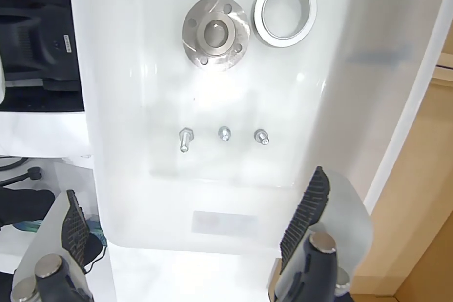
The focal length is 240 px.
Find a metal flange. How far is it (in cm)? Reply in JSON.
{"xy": [216, 32], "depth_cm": 18.1}
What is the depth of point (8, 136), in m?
0.602
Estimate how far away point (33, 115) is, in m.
0.570
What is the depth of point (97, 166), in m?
0.156
